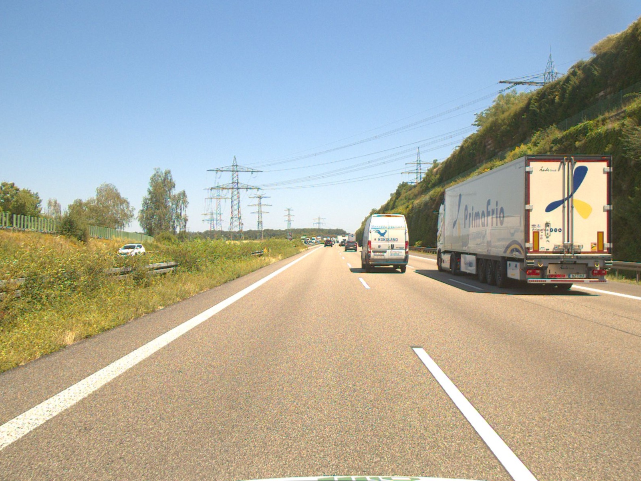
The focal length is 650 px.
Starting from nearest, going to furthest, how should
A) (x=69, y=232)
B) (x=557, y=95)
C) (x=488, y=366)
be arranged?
(x=488, y=366) < (x=557, y=95) < (x=69, y=232)

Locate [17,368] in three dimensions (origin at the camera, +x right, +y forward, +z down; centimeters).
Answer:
(-359, 776, 145)

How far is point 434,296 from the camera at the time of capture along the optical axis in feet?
59.9

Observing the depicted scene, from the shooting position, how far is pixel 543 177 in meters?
18.2

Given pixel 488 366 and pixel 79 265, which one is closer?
pixel 488 366

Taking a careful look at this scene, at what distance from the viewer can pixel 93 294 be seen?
13596 mm

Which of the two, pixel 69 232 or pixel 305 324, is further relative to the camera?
pixel 69 232

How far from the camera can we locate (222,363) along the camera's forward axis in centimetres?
808

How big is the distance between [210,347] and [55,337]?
223 cm

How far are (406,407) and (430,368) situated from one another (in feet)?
6.49

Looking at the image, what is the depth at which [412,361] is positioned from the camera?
8.22 meters

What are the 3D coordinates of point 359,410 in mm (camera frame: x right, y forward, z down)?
(353, 5816, 1457)

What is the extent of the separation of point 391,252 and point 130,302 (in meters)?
18.1

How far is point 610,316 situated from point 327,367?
7.93 meters

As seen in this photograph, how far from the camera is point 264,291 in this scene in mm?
19458

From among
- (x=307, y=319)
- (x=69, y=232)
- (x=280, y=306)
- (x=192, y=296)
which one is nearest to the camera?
(x=307, y=319)

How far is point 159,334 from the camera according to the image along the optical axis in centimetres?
1045

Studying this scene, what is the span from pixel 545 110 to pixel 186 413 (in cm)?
6699

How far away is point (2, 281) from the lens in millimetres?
10564

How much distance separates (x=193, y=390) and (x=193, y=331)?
14.0ft

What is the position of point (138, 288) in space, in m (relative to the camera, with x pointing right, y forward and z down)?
(-4.62, 16.50, 1.16)

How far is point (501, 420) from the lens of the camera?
5654mm

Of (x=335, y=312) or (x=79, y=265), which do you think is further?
(x=335, y=312)
